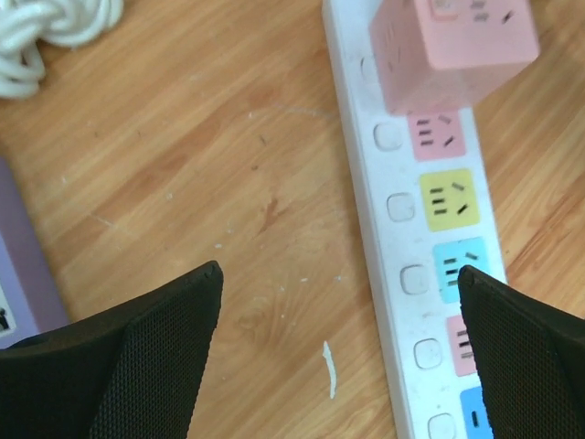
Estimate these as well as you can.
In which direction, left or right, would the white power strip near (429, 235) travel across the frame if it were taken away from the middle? right
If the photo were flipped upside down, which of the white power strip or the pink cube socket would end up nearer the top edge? the white power strip
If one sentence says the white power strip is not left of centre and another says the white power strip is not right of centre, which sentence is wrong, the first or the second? the second
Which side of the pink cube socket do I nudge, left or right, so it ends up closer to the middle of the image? right
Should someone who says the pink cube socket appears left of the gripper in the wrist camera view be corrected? yes
